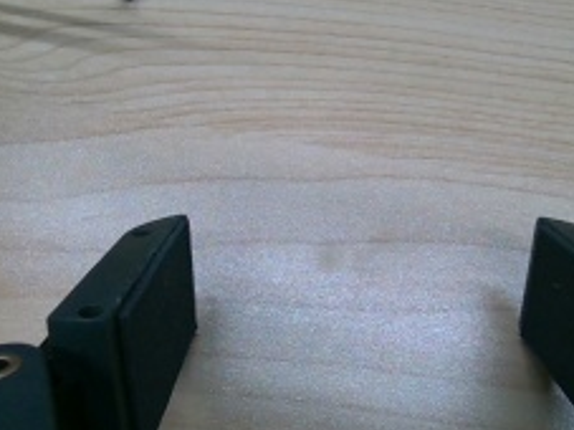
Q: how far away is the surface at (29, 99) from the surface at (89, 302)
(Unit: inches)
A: Approximately 3.5 in.
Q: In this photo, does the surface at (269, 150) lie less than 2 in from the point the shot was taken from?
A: Nope.
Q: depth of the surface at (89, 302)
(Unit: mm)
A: Estimated at 68 mm.
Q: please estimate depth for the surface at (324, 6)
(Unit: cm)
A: Approximately 15.2 cm.
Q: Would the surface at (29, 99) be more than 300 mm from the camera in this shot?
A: Nope.
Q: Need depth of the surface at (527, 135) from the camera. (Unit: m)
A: Around 0.127 m.
